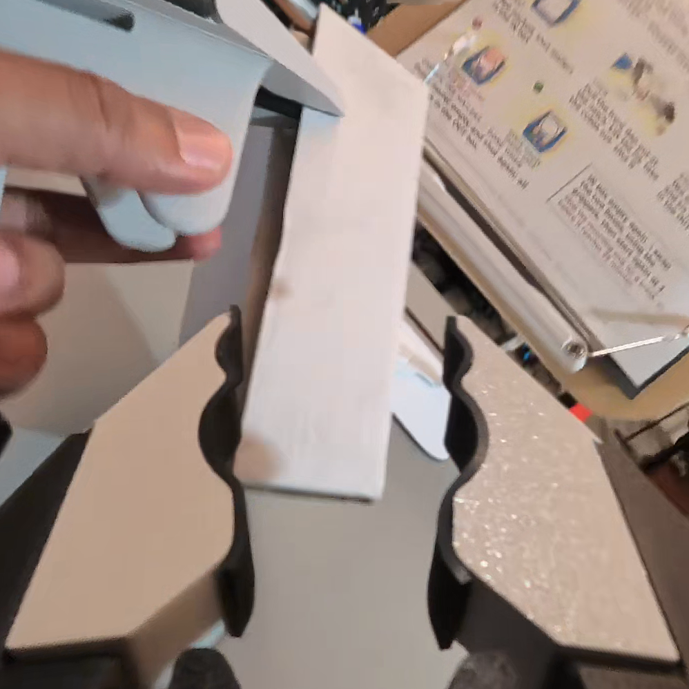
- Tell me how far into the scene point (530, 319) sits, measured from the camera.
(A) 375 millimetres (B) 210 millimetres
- A
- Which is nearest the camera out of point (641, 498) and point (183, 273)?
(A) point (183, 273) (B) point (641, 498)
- B
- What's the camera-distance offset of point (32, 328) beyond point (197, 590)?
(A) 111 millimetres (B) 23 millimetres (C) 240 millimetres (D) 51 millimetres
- D
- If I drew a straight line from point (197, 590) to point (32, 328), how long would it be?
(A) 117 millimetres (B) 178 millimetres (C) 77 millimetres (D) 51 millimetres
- C
